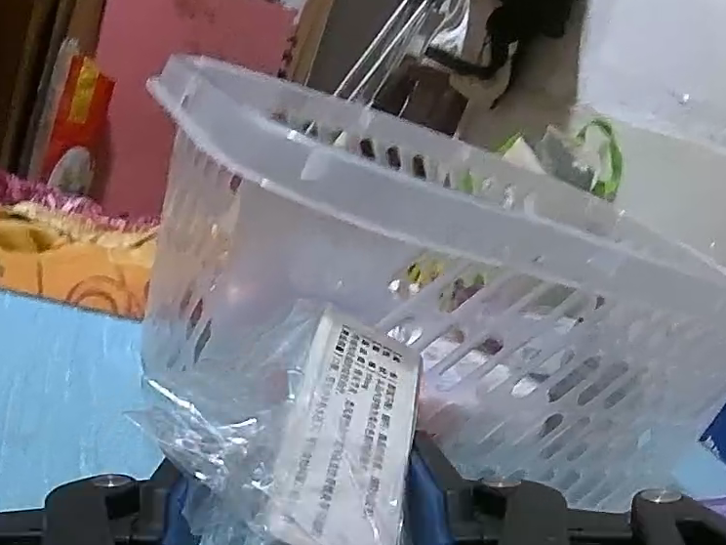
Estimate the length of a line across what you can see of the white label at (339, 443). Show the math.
Actual size ≈ 2.4 cm
Opposite edges: (284, 432), (408, 458)
Size in pixels = √((408 - 284)² + (458 - 432)²) = 127 px
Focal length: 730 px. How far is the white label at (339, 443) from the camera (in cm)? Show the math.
Distance = focal length · actual size / size in pixels = 730 · 2.4 / 127 = 13.8 cm
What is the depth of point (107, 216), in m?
1.214
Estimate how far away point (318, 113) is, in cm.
34.9
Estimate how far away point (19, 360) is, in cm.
27.0
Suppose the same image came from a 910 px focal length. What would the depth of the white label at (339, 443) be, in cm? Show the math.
Distance = focal length · actual size / size in pixels = 910 · 2.4 / 127 = 17.2 cm
